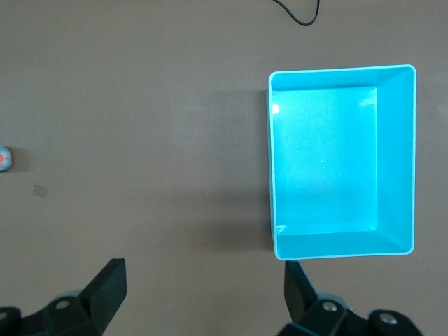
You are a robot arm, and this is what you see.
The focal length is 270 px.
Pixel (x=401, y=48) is 0 millimetres above the table.
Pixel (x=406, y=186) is 91 millimetres above the table.
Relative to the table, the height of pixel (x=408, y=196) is 97 millimetres.
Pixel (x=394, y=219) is 60 millimetres above the table.
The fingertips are 396 millimetres off the table.
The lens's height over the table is 553 millimetres.
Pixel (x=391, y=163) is 48 millimetres above the table.
